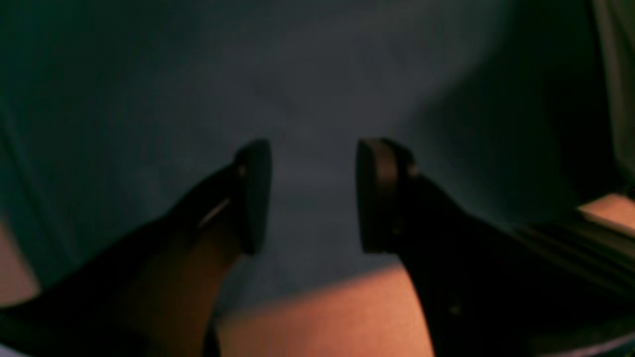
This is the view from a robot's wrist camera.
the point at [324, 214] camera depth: 17.4 centimetres.
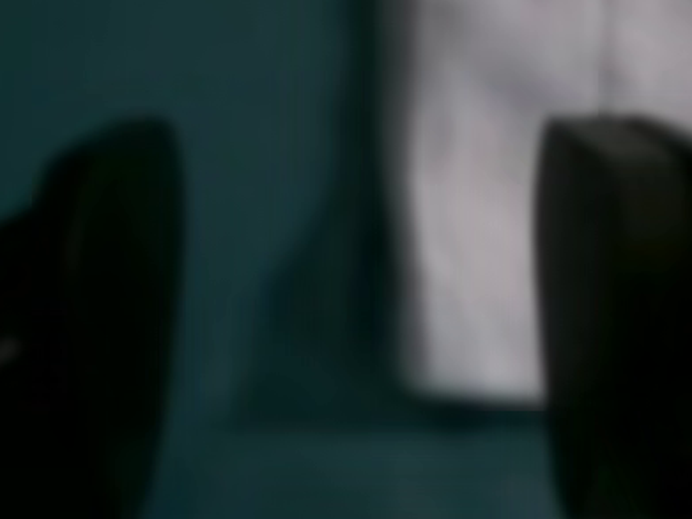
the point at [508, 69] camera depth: 14.9 centimetres.
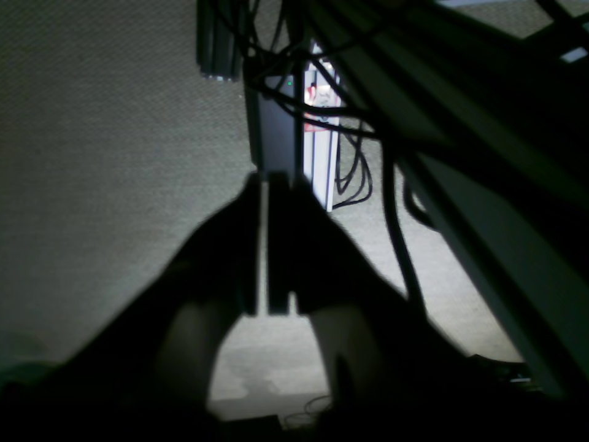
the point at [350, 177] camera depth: 70.3 centimetres.
